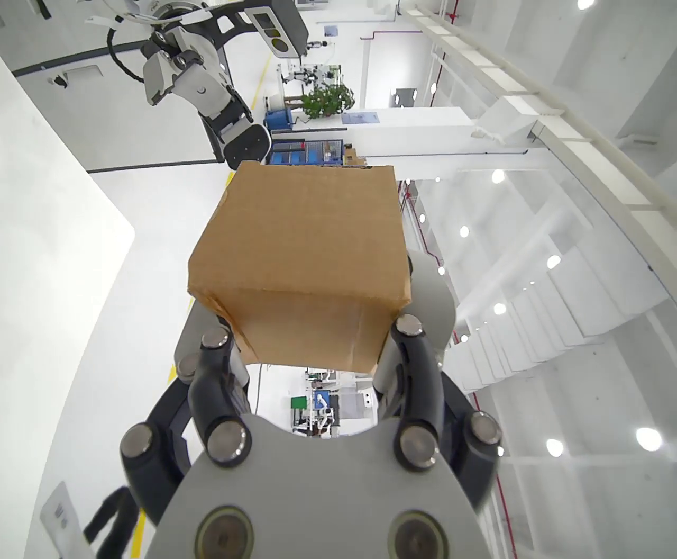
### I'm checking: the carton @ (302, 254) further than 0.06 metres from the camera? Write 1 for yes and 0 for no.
1

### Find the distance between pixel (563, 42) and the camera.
~3.47 metres.

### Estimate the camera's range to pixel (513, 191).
~4.92 metres.

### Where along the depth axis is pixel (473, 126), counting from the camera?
~4.82 metres.

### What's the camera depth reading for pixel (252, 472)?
~0.05 metres.

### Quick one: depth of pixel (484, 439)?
~0.07 metres.

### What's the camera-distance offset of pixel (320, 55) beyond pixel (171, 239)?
~3.44 metres.

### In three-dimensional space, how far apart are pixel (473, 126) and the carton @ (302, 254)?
~6.19 metres.

